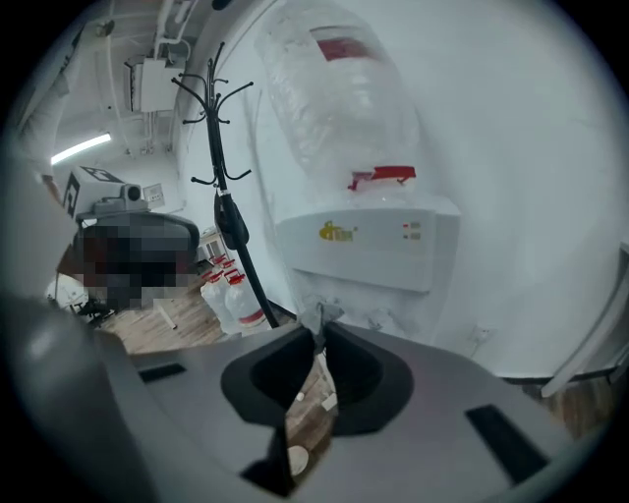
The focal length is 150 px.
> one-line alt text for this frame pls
Fisheye view past a grey gripper toward a white water dispenser with a large bottle on top and a coat stand beside it.
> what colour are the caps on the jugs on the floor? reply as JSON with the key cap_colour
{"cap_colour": "red"}
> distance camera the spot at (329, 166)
Roughly 23.0 cm.
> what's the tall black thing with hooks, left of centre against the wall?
It's a coat stand.
